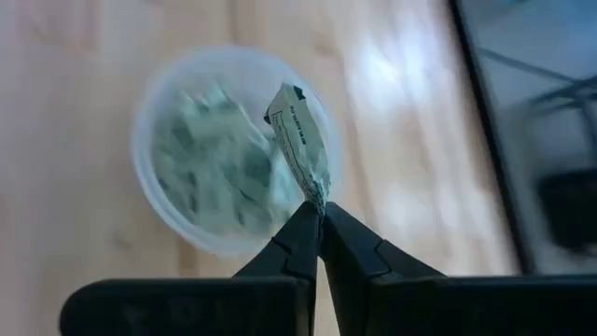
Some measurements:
Q: Give the 3D distance separating the surface at (400, 143) and the surface at (47, 157).
A: About 0.310 m
Q: Give the 3D distance separating the surface at (520, 317) and the surface at (256, 221).
A: About 0.129 m
Q: Give the 3D distance separating the surface at (474, 205) and the surface at (45, 285).
A: About 0.424 m
Q: Estimate depth: the surface at (45, 285).
A: About 0.164 m
Q: Guess how far the surface at (474, 205) is from the lens.
A: About 0.385 m
Q: In this picture, how far from the camera is the surface at (336, 286)?
A: About 0.085 m
